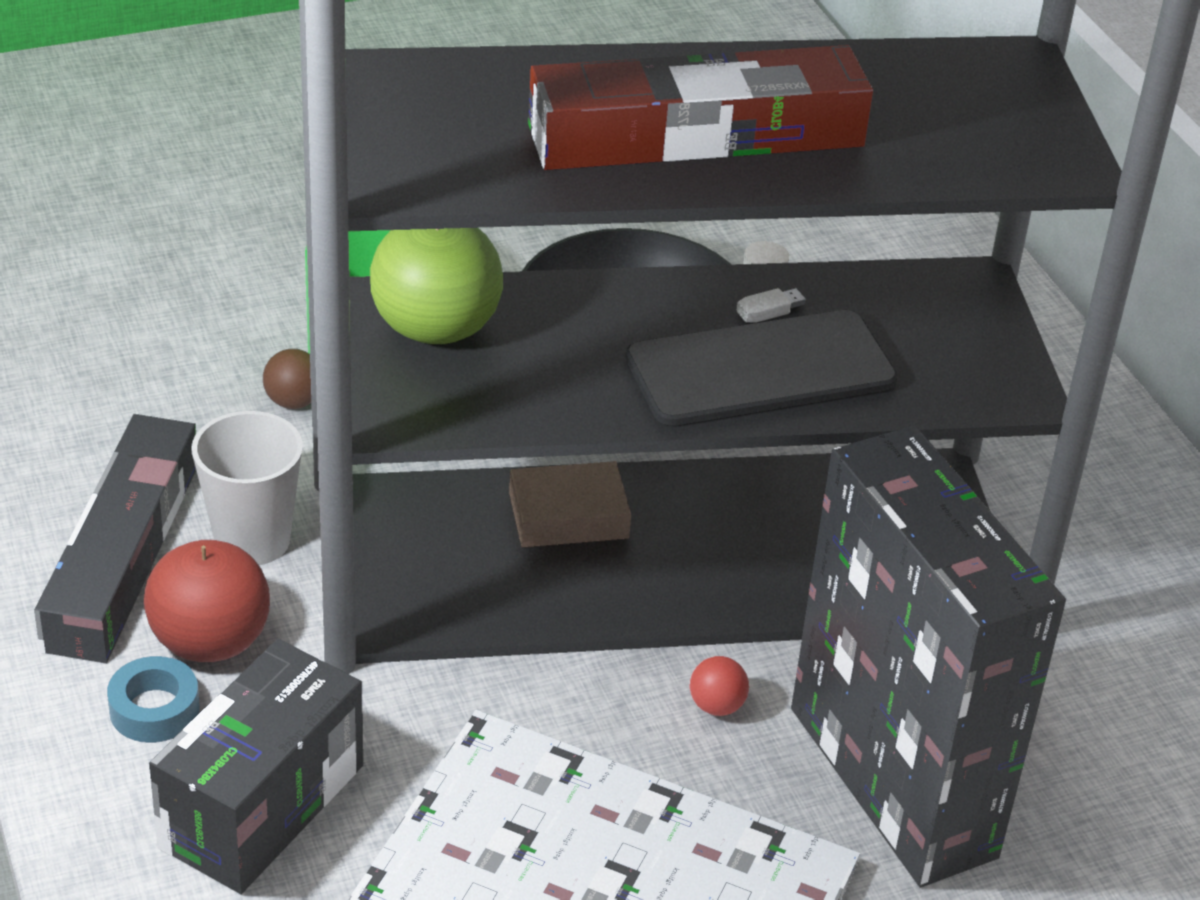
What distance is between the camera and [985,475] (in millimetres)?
1661

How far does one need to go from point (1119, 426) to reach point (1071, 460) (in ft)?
0.928

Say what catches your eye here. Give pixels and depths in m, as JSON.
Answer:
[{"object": "USB stick", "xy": [769, 304], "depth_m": 1.491}]

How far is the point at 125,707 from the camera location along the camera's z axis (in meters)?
1.429

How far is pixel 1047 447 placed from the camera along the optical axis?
168.8 centimetres

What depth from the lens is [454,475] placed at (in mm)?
1618

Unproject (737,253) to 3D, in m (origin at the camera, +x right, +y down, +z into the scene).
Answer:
(0.106, -0.152, 1.842)

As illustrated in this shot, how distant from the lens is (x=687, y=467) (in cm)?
163.7

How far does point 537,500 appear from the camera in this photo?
1.570 meters

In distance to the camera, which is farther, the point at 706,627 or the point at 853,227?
the point at 853,227

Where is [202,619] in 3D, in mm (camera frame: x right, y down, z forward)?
(-240, 102, 1440)

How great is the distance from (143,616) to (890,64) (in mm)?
579

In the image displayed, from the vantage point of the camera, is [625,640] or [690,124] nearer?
[690,124]

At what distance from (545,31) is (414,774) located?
2.807 feet

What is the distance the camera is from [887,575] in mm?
1320

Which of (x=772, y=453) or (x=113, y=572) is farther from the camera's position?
(x=772, y=453)

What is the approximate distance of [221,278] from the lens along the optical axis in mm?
1782

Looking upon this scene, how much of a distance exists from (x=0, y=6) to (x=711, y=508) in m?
0.789
